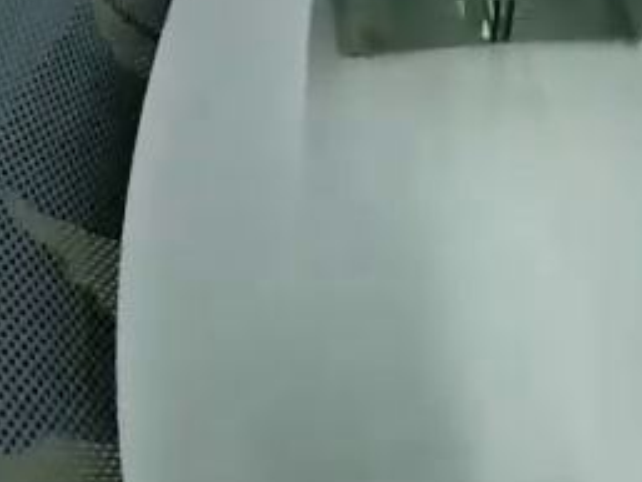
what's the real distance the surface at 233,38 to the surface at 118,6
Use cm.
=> Approximately 11.2 cm.
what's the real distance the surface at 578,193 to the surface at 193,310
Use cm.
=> Approximately 12.1 cm.
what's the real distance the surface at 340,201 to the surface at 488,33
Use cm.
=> Approximately 7.6 cm.
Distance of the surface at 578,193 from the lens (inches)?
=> Maybe 5.6 in.
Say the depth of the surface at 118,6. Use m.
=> Estimated at 0.261 m.
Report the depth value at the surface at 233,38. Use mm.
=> About 203 mm.
